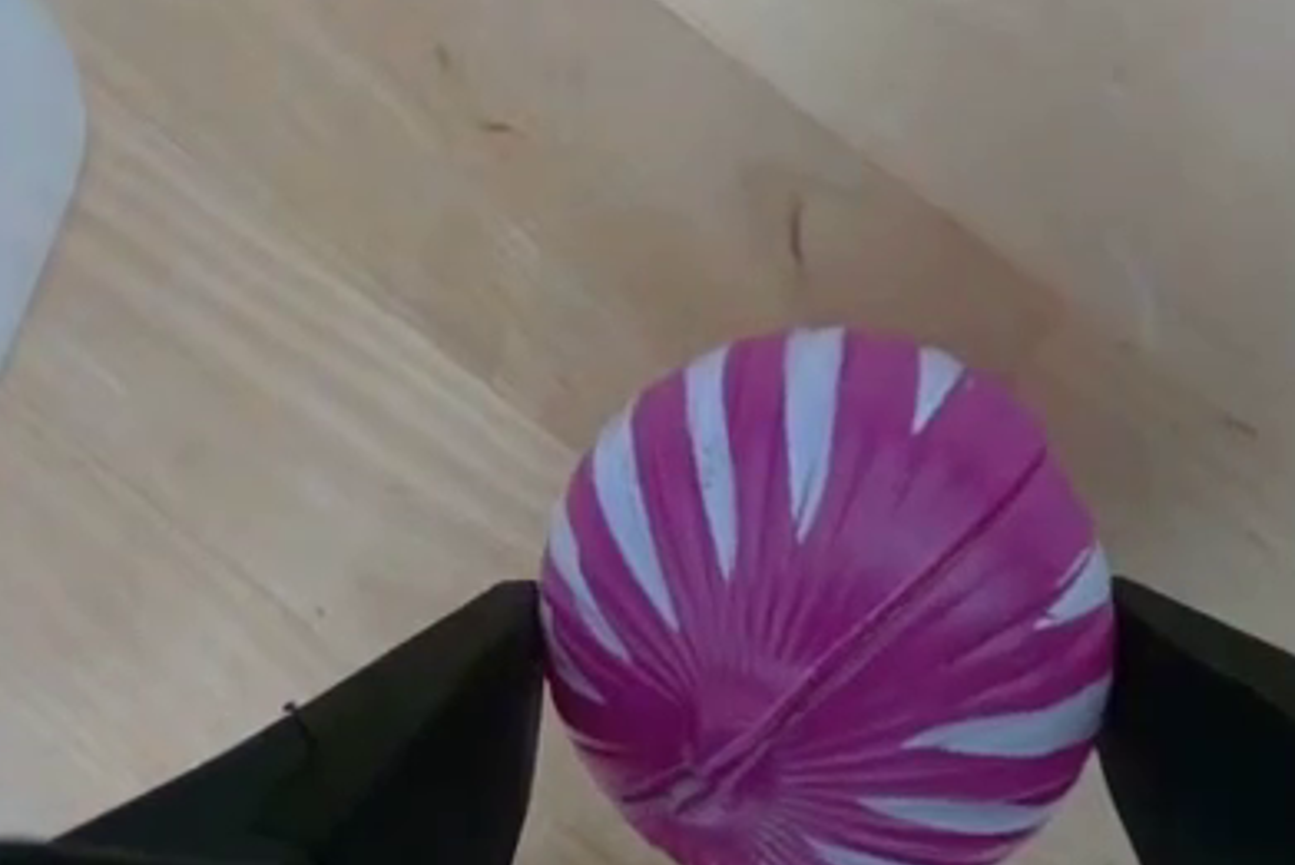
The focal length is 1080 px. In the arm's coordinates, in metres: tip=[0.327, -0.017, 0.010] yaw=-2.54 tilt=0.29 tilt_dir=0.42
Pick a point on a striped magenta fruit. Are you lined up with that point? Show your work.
Striped magenta fruit: pixel (826, 618)
Where the gripper would land: (808, 623)
Offset right in the picture ≈ 0.005 m
Offset up in the picture ≈ 0.011 m
Picture right, in the arm's axes = (cos(yaw), sin(yaw)) = (cos(-2.54), sin(-2.54)) = (-0.824, -0.566)
Picture up, in the arm's axes = (-sin(yaw), cos(yaw)) = (0.566, -0.824)
Move = offset right × picture right + offset up × picture up = 0.005 × (-0.824, -0.566) + 0.011 × (0.566, -0.824) = (0.002, -0.012) m
Goal = tip + move = (0.327, -0.017) + (0.002, -0.012) = (0.329, -0.029) m
Length of the move = √(0.002² + (-0.012)²) = 0.012 m
Lined up (within 0.02 m)? 0.012 < 0.02, so yes
